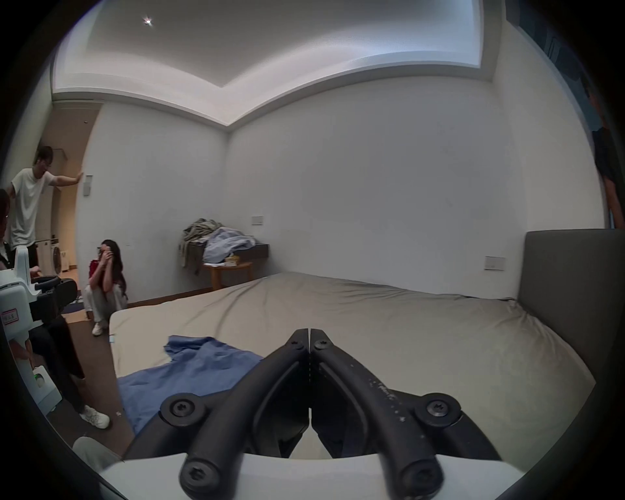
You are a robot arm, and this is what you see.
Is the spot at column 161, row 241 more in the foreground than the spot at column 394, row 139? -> nope
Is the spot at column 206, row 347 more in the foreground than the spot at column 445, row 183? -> yep
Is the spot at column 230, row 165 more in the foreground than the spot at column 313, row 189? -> nope
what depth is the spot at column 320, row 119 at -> 1.49 m
